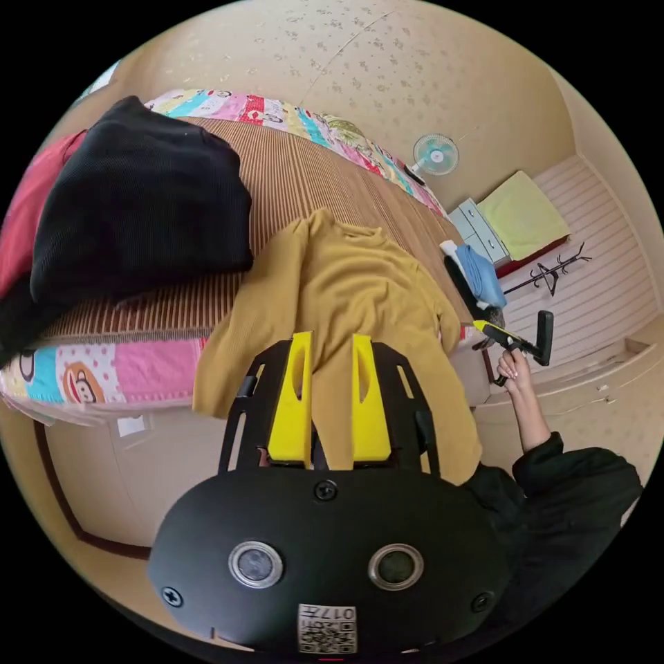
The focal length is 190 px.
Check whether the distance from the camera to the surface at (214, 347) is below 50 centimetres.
Yes

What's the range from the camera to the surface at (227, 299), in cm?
25.9

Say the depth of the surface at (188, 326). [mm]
223

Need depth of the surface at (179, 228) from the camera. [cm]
14.1

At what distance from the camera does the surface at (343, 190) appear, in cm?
57.6

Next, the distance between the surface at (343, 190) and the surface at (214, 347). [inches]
26.2

